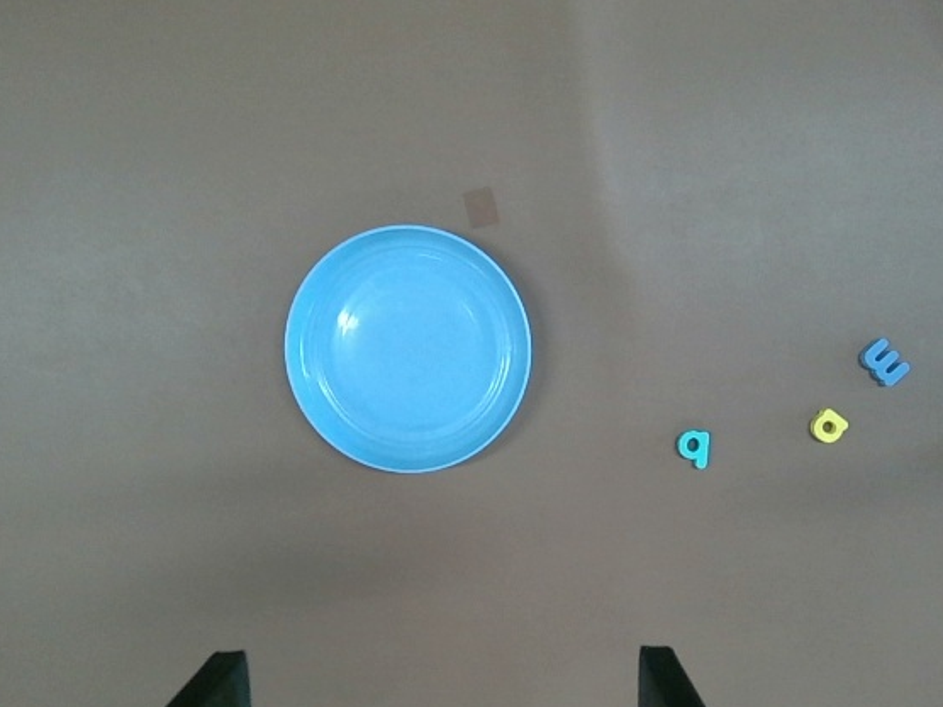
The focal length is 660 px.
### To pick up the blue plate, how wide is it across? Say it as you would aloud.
Twenty centimetres.

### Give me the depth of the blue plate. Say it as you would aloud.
Fifty-four centimetres.

